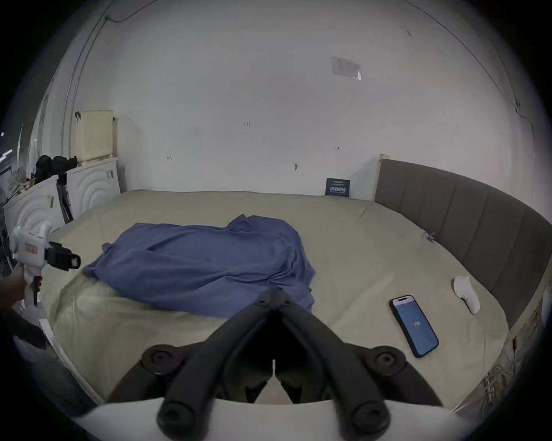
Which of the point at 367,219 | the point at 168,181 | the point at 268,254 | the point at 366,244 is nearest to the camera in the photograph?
the point at 268,254

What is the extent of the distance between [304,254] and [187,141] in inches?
45.55

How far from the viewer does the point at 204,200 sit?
851 millimetres

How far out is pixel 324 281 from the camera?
34.3 cm

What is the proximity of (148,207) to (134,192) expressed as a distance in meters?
0.60

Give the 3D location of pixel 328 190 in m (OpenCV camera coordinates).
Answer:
(0.371, -0.215, 1.108)

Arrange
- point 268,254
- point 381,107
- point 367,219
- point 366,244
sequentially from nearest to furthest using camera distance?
point 268,254
point 366,244
point 367,219
point 381,107

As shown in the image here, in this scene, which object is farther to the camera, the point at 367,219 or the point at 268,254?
the point at 367,219

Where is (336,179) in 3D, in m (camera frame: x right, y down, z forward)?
(0.423, -0.289, 1.078)

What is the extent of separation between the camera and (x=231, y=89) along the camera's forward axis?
0.85 metres

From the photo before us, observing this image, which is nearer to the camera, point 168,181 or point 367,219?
point 367,219

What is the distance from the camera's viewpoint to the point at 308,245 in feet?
1.57

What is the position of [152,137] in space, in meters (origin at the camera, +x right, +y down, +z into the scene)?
(-1.022, -0.689, 0.981)

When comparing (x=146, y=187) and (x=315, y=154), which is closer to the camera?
(x=315, y=154)

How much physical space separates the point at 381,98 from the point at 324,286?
51.99 inches

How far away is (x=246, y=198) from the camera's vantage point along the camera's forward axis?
0.94 m

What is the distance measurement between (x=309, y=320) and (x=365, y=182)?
4.042 feet

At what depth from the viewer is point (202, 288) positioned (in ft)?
0.97

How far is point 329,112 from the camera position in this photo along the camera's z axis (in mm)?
900

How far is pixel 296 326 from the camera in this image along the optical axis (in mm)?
68

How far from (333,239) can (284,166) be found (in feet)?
2.35

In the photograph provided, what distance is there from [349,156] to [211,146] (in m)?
0.97

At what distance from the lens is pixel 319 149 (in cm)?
100.7
